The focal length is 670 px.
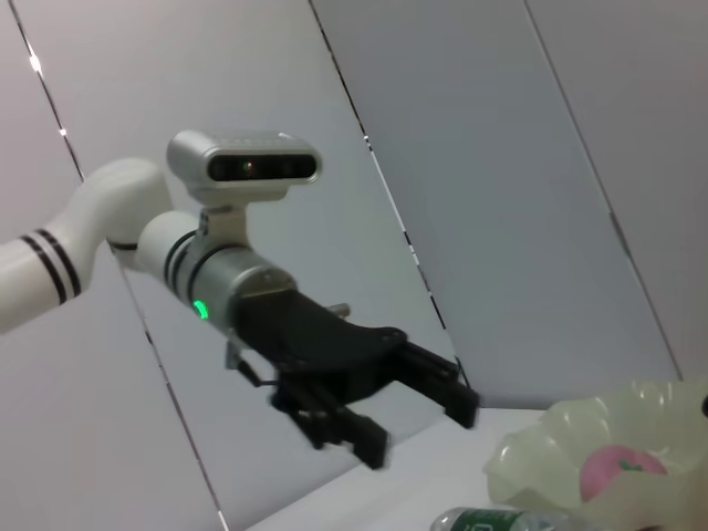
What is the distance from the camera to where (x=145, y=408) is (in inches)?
33.58

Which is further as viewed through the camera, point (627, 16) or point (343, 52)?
point (343, 52)

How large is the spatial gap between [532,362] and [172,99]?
1.949 ft

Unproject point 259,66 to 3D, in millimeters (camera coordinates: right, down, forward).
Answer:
(-146, -288, 969)

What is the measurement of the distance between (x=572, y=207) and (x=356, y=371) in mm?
396

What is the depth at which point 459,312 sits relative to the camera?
97.0 cm

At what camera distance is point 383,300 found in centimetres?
99.4

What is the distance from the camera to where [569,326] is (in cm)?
77.4

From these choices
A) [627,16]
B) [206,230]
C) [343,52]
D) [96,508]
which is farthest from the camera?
[343,52]

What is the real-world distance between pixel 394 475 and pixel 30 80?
67.4 centimetres

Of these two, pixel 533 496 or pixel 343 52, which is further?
pixel 343 52

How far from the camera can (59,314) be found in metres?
0.826

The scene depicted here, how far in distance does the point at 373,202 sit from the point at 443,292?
0.170 m

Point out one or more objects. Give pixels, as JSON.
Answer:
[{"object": "peach", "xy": [611, 474]}]

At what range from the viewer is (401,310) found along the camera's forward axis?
1.002 m

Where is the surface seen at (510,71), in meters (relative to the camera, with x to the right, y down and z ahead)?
(0.157, -0.205, 0.707)

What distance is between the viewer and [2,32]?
845 mm

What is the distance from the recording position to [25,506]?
786 millimetres
